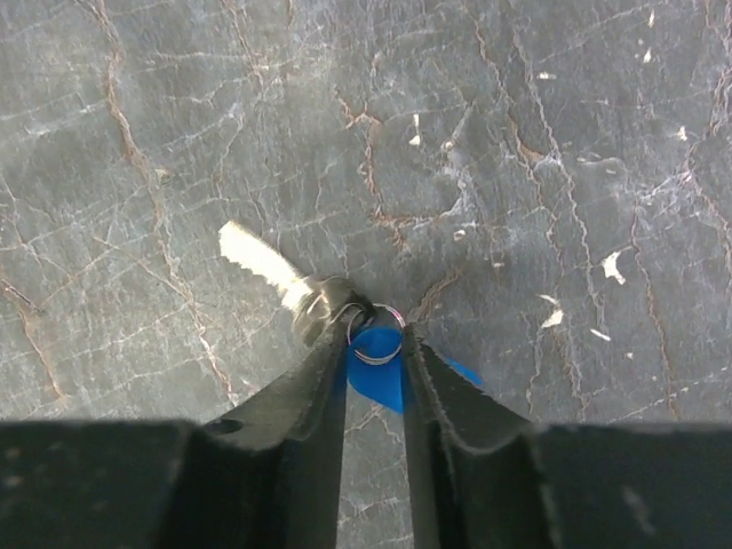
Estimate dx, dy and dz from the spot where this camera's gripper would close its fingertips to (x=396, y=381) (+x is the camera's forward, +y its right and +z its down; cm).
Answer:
(0.0, 0.7, 1.5)

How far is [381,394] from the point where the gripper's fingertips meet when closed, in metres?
0.019

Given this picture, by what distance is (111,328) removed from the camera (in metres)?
0.152

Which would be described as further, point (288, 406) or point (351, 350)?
point (351, 350)

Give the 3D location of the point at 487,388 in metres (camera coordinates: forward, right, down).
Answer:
(0.162, 0.040, 0.037)

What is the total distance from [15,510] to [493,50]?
0.496ft

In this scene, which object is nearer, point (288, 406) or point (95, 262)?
point (288, 406)

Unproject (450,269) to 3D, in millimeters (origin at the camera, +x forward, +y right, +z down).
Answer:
(154, 26, -2)

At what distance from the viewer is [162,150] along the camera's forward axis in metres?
0.144

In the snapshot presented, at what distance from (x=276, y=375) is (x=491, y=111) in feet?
0.344

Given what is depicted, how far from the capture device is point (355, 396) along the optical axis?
16.0 cm

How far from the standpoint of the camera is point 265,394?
9.2cm

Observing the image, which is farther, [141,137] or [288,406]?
[141,137]

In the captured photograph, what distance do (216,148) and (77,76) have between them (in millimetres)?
42

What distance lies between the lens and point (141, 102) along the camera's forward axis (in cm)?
14.2

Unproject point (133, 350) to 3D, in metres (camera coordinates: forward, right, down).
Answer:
(0.153, -0.071, 0.023)

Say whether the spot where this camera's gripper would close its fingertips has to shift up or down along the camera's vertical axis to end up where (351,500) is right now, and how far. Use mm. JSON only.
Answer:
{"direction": "down", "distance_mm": 59}

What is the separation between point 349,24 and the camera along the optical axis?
0.141 metres

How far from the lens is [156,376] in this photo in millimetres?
155

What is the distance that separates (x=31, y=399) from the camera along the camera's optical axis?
154mm

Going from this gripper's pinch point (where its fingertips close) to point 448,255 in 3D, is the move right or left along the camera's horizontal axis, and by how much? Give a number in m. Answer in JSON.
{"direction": "right", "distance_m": 0.024}

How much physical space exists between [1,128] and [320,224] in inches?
3.67

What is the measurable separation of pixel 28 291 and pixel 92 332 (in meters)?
0.022

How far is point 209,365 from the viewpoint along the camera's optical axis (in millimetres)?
155

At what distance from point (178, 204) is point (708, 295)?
0.564ft
